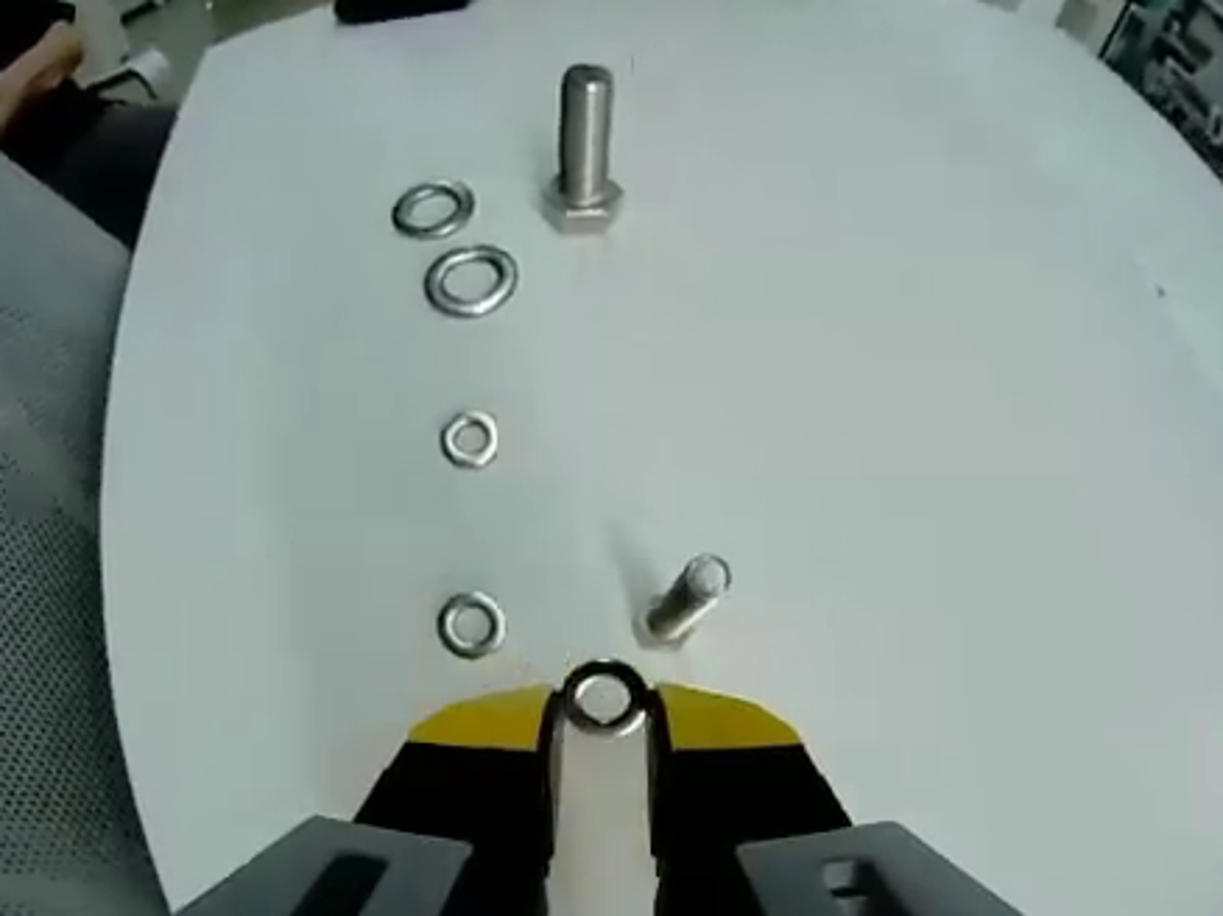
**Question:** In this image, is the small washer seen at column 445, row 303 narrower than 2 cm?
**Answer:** no

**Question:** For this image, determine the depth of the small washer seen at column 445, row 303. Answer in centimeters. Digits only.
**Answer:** 21.4

